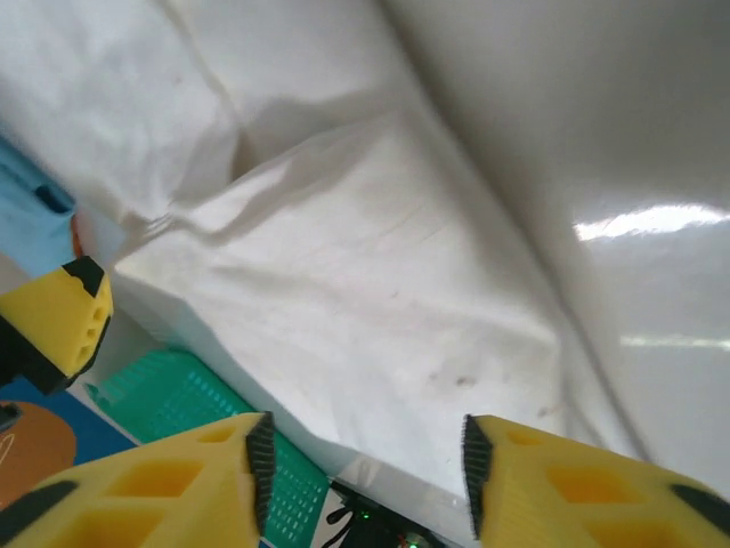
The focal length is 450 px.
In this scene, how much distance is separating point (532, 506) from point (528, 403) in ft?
0.343

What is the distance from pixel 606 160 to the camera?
0.082m

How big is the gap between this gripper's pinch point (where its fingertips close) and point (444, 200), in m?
0.059

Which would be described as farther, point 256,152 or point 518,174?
point 256,152

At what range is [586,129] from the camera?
80 mm

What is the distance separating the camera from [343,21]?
93 millimetres

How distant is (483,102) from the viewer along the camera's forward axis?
8.8 cm

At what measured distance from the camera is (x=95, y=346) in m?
0.257

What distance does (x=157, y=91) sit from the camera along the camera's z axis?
0.156 m

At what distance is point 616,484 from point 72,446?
0.776 m

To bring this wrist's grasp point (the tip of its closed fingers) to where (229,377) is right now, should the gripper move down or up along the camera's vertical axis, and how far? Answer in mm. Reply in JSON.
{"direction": "down", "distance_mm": 85}

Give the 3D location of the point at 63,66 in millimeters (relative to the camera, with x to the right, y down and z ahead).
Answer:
(-125, -86, 184)

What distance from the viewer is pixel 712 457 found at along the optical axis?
0.124m

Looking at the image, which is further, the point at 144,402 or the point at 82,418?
the point at 82,418

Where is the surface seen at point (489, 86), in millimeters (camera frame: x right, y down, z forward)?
(24, -36, 85)

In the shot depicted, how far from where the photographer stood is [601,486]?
6.7cm

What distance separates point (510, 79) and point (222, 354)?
408 mm

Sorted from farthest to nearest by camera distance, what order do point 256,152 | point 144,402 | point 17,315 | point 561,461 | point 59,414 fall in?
point 59,414
point 144,402
point 17,315
point 256,152
point 561,461

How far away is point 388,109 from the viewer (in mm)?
103

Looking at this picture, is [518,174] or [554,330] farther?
[554,330]

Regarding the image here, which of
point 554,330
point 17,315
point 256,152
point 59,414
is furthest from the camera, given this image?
point 59,414

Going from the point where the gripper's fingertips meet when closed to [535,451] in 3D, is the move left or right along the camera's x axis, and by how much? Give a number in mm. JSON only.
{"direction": "right", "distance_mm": 27}

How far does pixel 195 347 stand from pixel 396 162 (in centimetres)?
45.2

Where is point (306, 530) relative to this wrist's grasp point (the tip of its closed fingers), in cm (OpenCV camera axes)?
(-7.5, 30.0, 48.5)

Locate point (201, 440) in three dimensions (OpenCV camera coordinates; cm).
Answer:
(-2.8, 2.8, 7.6)

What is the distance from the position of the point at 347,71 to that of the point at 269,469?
88 millimetres

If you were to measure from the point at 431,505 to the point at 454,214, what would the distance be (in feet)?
1.150
